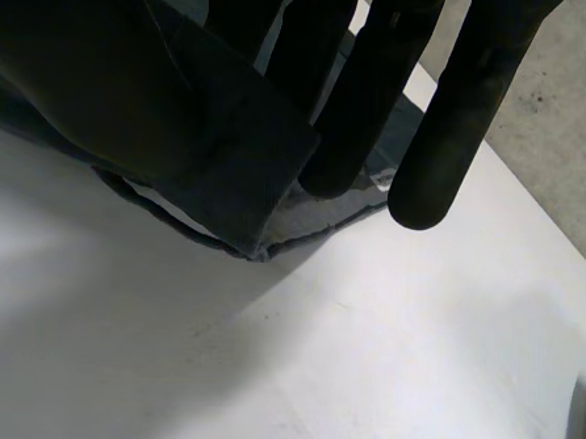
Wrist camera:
More than 90 cm between the camera and the spot at (501, 209)? Return a boolean. false
the depth at the spot at (485, 334)? Answer in cm. 35.2
camera to the spot at (422, 61) distance pls
Answer in cm. 69.4
Not the pixel distance, the real one: how far is the spot at (518, 256) from the spot at (485, 334)? Answer in cm. 15.7
